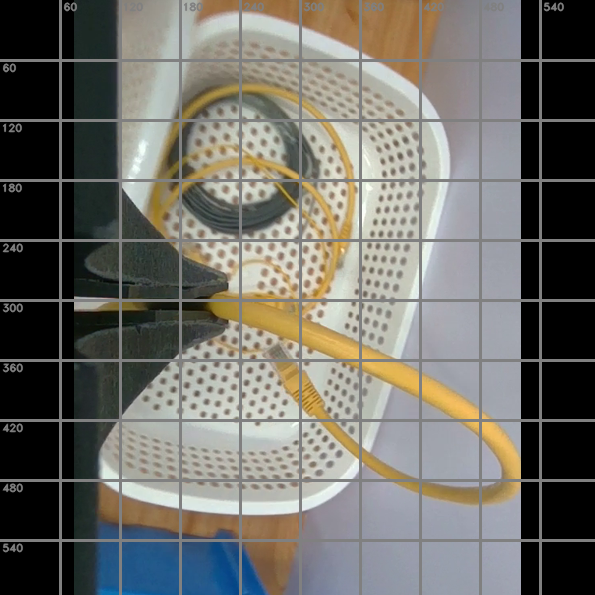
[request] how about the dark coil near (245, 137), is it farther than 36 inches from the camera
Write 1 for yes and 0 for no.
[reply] 0
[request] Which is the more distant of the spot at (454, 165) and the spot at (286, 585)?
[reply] The spot at (286, 585).
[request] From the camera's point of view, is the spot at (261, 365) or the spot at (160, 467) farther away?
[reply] The spot at (261, 365).
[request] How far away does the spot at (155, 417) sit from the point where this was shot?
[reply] Roughly 17.7 inches.
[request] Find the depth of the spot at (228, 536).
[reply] Roughly 19.2 inches.
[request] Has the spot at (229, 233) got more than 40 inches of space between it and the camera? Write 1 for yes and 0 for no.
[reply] 0
